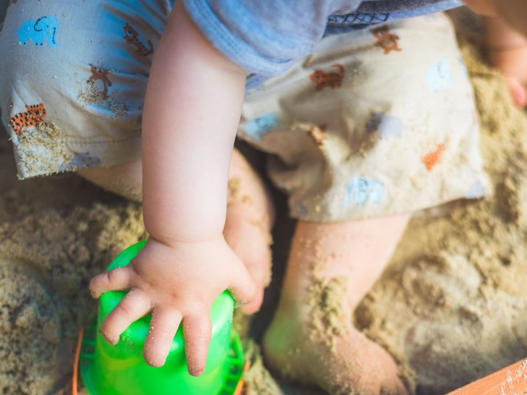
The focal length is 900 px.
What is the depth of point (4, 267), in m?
0.715
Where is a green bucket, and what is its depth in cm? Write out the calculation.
Position in the image: (161, 382)
Endpoints: (81, 355), (239, 379)
Apparent span = sqrt((239 - 81)^2 + (379 - 355)^2) = 160 px
Physical span ≈ 12.0 cm
Depth = focal length * physical span / apparent span = 900 * 12.0 / 160 = 67.5 cm
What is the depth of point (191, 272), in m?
0.613
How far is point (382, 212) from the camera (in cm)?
75.2
